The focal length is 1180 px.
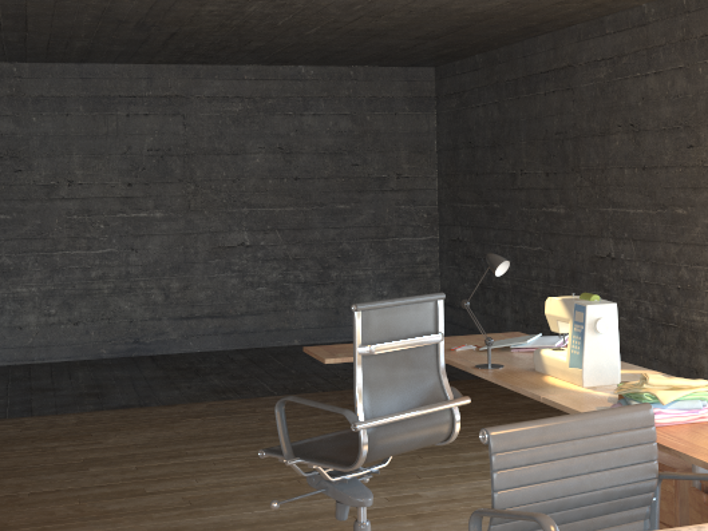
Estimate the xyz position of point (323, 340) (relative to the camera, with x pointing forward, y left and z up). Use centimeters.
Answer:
(1121, 28, -69)

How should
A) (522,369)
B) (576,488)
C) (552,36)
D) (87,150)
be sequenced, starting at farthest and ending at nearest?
(87,150) > (552,36) > (522,369) > (576,488)

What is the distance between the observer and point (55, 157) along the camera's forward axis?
10.5 meters

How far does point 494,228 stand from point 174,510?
5252mm

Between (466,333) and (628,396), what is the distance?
7.54 metres

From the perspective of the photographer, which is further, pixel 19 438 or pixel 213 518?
pixel 19 438

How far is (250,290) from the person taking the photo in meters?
11.0

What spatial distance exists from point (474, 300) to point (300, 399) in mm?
6644

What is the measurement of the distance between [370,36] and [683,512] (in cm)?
604

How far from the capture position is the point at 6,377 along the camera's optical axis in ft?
32.2

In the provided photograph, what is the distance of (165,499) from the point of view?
218 inches

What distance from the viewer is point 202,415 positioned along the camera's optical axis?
24.6 feet

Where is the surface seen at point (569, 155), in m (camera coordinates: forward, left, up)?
(8.53, -1.58, 0.80)

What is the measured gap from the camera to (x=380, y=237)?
11299 millimetres

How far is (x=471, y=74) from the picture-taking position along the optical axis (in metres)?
10.4

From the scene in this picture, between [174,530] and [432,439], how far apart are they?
142cm

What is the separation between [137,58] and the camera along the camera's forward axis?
10127mm

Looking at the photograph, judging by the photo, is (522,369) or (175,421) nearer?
(522,369)

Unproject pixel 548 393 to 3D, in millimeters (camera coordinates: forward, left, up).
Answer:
(3701, -606, -399)

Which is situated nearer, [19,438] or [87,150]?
[19,438]

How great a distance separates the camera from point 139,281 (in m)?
10.7

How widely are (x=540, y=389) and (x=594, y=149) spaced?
4.65 metres

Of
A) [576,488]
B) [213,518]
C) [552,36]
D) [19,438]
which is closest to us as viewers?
[576,488]
